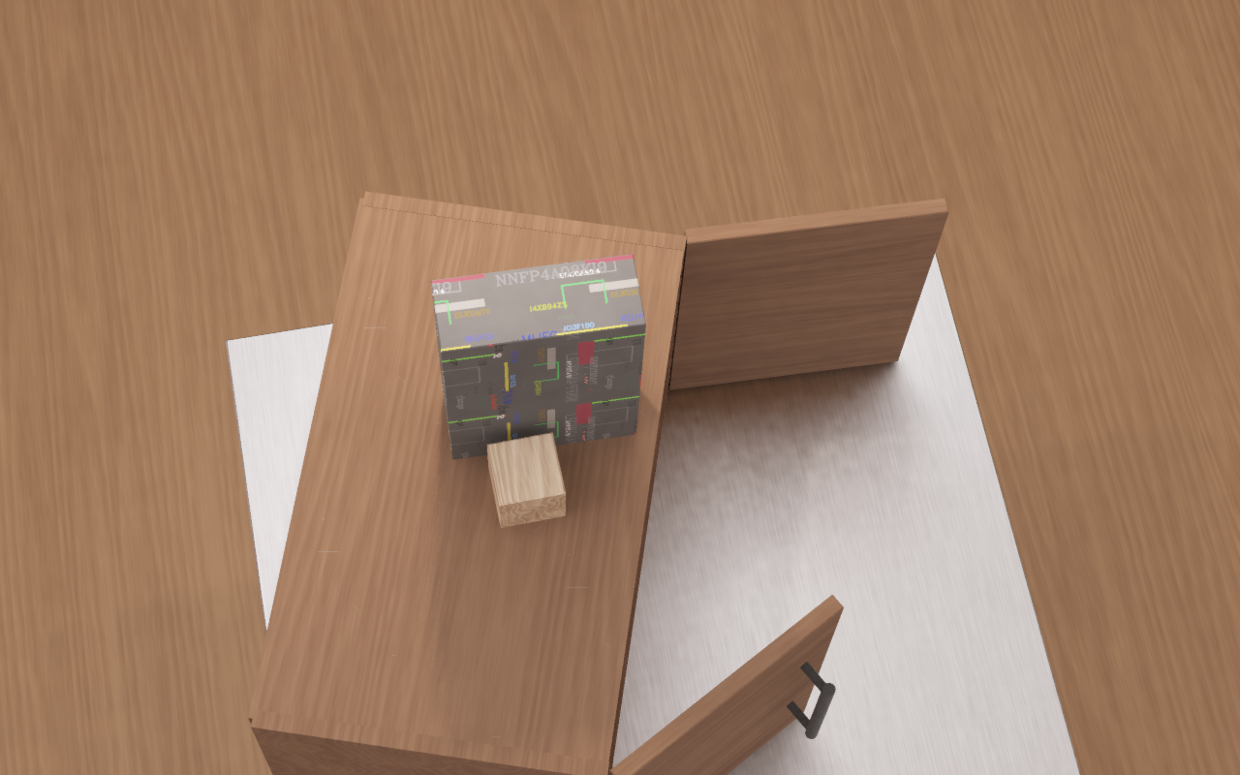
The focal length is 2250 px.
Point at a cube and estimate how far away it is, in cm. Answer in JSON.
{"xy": [526, 480], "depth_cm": 175.0}
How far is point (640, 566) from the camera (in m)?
2.094
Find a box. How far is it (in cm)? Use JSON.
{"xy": [541, 353], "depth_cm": 165.0}
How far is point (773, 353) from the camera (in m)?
2.134
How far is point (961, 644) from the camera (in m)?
2.087
